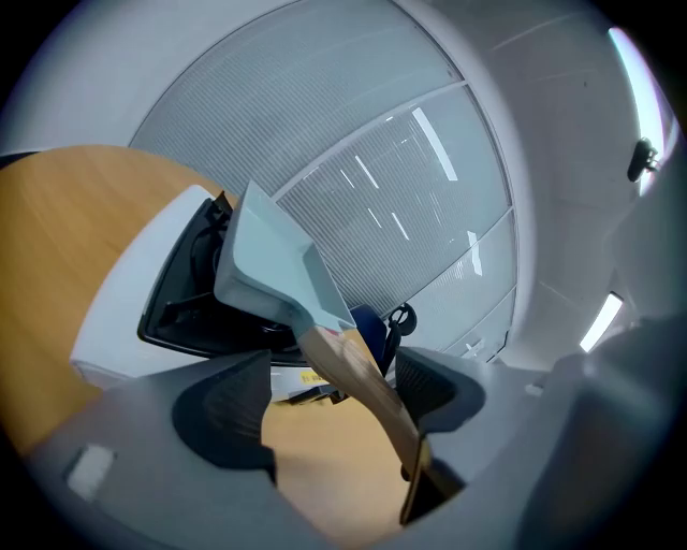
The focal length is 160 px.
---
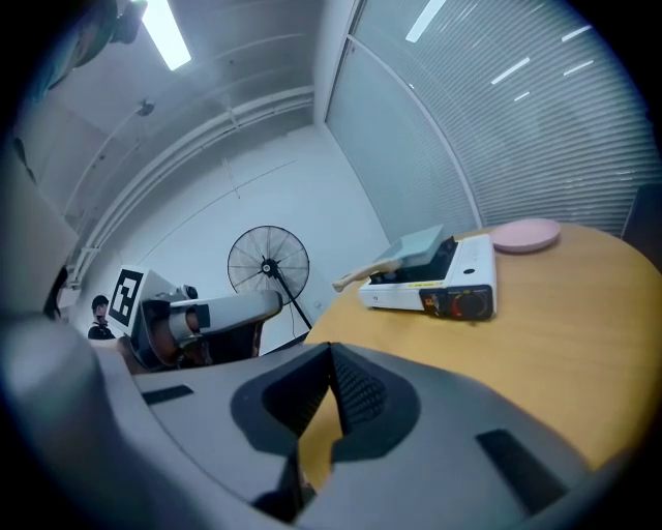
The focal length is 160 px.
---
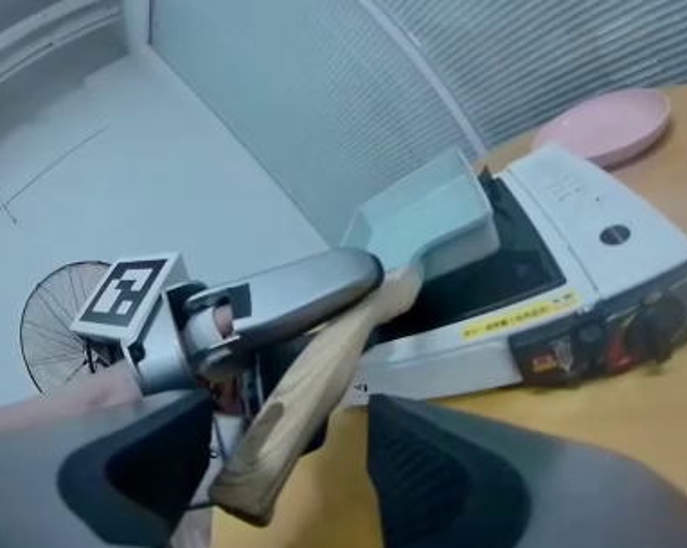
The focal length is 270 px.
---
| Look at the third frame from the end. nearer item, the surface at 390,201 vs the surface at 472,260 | The surface at 390,201. |
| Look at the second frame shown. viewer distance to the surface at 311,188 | 1807 millimeters. |
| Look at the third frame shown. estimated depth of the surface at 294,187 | 1534 millimeters. |
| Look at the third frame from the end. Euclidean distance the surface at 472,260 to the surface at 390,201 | 915 millimeters. |
